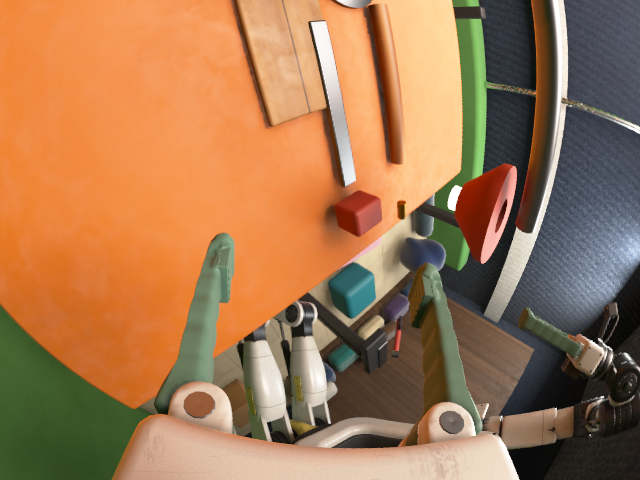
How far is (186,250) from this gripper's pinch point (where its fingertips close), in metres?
0.258

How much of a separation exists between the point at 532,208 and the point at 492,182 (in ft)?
0.246

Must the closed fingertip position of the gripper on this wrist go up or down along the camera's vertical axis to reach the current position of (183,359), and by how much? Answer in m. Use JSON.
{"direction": "down", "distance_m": 0.021}

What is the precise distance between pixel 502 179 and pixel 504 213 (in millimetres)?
107

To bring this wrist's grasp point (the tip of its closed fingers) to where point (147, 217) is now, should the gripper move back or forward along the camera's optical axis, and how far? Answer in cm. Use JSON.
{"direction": "forward", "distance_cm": 11.1}

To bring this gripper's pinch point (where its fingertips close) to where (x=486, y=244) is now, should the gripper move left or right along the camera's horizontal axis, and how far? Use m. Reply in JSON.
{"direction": "right", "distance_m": 0.246}

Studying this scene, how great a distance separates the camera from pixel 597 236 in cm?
113.3

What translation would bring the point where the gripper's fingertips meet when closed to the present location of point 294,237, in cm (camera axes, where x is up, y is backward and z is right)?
(2.4, -28.6, -5.0)

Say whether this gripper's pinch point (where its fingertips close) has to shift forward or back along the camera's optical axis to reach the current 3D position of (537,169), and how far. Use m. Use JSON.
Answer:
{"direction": "forward", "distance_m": 0.072}

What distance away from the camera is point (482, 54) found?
1172 mm

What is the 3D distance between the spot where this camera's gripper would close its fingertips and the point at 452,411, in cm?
12.4

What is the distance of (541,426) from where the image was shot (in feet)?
1.242

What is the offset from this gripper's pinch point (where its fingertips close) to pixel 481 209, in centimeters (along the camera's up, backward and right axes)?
(6.2, -13.1, 21.8)

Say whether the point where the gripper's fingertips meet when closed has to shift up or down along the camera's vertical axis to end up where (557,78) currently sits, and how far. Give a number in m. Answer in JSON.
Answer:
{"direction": "up", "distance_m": 0.206}

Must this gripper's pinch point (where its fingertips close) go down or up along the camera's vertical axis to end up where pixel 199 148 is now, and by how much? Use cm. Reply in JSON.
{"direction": "up", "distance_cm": 13.9}

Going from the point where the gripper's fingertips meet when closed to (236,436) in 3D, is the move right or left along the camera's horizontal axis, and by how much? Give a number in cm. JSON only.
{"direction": "left", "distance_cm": 2.3}

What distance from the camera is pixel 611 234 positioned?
3.329 feet

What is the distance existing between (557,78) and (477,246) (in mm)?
259

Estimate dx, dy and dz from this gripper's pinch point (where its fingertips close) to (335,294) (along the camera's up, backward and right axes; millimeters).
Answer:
(-345, -1528, 100)

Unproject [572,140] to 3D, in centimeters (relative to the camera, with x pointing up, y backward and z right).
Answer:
(67.0, -104.8, 169.9)
